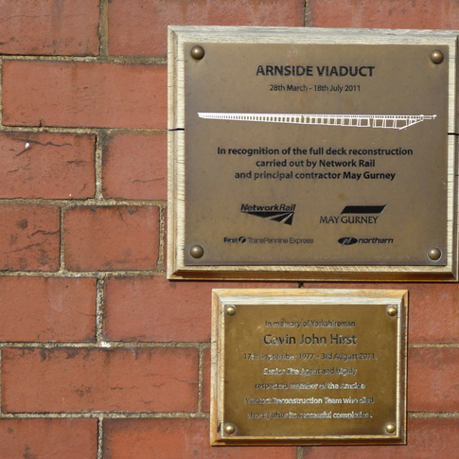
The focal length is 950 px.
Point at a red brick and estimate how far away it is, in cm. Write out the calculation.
Position in the image: (99, 380)
Endpoints: (3, 380), (196, 379)
Apparent span = sqrt((196 - 3)^2 + (380 - 379)^2) = 193 px
Real span: about 22.4 cm
Distance = focal length * real span / apparent span = 950 * 22.4 / 193 = 110.3 cm
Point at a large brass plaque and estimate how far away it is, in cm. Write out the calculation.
Position in the image: (313, 155)
Endpoints: (171, 152), (455, 155)
Apparent span = sqrt((455 - 171)^2 + (155 - 152)^2) = 284 px
Real span: about 32.5 cm
Distance = focal length * real span / apparent span = 950 * 32.5 / 284 = 108.7 cm
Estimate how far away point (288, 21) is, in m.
1.090
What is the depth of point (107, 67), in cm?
108.7
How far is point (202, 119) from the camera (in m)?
1.078
